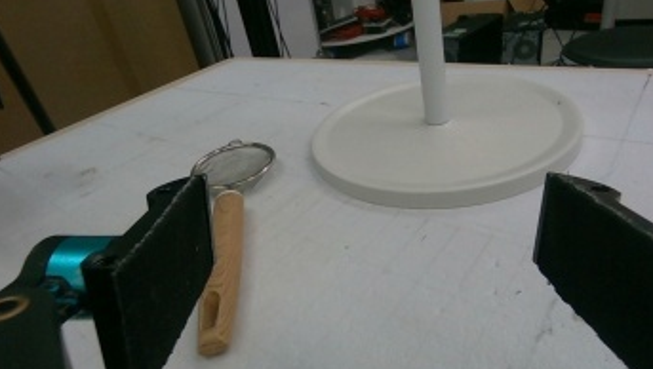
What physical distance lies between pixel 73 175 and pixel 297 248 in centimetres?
29.7

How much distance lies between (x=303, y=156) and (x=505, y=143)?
6.22 inches

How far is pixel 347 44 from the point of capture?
2.674m

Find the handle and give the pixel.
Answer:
[221,267]

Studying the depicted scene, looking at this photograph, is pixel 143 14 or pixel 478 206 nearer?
pixel 478 206

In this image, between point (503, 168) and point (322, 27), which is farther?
point (322, 27)

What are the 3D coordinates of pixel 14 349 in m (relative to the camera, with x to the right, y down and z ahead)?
(-0.038, 0.020, 0.051)

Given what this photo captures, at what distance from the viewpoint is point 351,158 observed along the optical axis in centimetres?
30.6

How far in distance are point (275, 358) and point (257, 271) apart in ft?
0.205

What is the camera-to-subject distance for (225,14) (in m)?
1.417

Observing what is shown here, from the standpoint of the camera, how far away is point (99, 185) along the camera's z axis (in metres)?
0.388

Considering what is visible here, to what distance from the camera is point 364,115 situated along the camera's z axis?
14.67 inches

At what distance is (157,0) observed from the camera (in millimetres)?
1836

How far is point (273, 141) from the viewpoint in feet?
1.286

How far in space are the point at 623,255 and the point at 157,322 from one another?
8.3cm

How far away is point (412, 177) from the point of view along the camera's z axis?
268mm

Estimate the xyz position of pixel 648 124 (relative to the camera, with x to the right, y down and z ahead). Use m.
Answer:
(0.226, -0.042, 0.286)

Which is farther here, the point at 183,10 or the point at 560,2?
the point at 560,2
